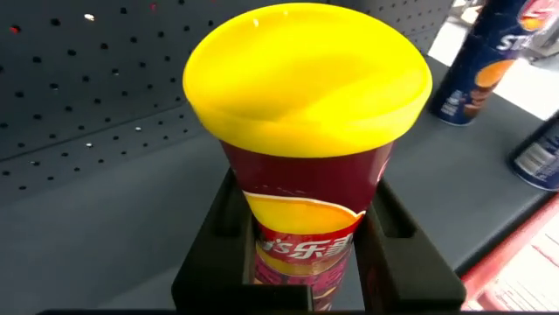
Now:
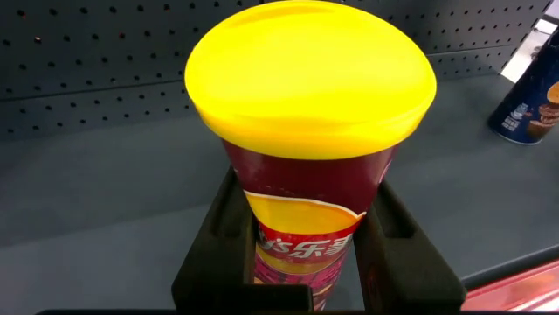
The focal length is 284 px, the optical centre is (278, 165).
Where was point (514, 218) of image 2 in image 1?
[468, 205]
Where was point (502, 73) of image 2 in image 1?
[429, 53]
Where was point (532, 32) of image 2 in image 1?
[449, 13]
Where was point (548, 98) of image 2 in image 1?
[477, 83]
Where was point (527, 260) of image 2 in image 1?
[486, 245]
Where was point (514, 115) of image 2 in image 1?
[450, 101]
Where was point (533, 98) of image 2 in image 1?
[464, 84]
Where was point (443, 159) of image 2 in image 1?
[397, 157]
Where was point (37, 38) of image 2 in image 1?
out of view
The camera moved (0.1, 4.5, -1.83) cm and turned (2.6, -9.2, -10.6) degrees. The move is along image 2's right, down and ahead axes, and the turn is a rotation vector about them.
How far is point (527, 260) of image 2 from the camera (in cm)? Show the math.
In image 1: (486, 245)
Lens distortion: small
Corrected for the turn = (486, 245) rotated by (-2.6, 9.2, 10.6) degrees = (547, 320)
Parallax in y = 320 - 260 = 60 px
Pixels from centre = 320 - 165 = 155 px
Depth = (focal length * move down - pixels from centre * move ahead) / parallax = (284 * 4.5 - 155 * (-1.83)) / 60 = (1278 - (-283.65)) / 60 = 1561.65 / 60 = 26.0 cm
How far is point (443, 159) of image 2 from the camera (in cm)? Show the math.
In image 1: (397, 157)
Lens distortion: small
Corrected for the turn = (397, 157) rotated by (-2.6, 9.2, 10.6) degrees = (453, 198)
Parallax in y = 198 - 159 = 39 px
Pixels from centre = 198 - 165 = 33 px
Depth = (focal length * move down - pixels from centre * move ahead) / parallax = (284 * 4.5 - 33 * (-1.83)) / 39 = (1278 - (-60.39)) / 39 = 1338.39 / 39 = 34.3 cm
